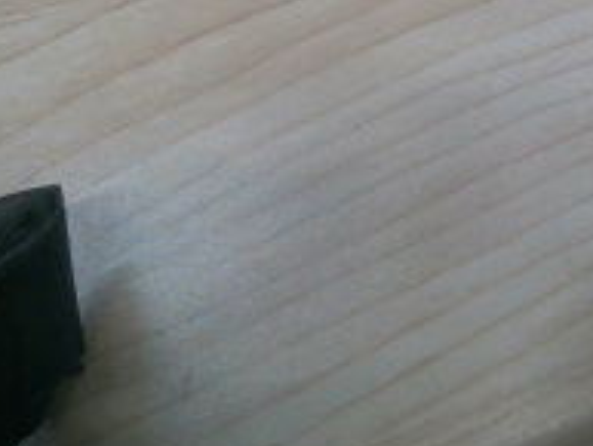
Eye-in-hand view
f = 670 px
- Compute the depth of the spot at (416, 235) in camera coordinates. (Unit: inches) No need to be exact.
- About 4 in
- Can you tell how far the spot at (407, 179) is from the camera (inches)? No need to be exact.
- About 4 in
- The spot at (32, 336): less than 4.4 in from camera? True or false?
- True
